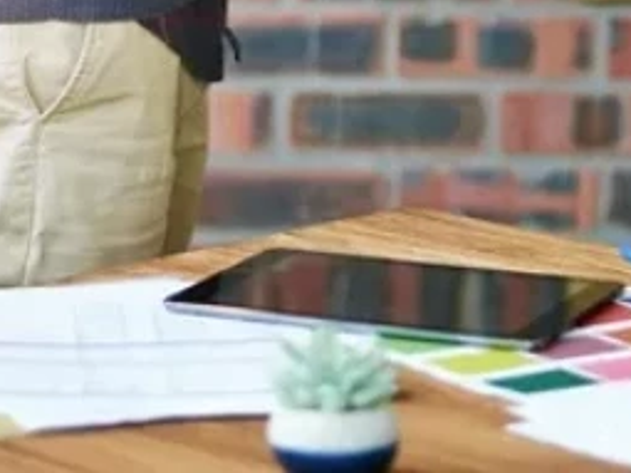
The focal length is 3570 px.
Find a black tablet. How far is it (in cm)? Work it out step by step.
Position in the image: (399, 295)
Edges: (171, 295), (617, 295)
Span in pixels = 617 − 171 = 446 px
Actual span ≈ 29.0 cm
Distance = focal length × actual span / span in pixels = 3570 × 29.0 / 446 = 232.1 cm
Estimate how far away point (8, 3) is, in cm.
264.4
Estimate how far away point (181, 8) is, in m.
2.738
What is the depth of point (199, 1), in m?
2.766
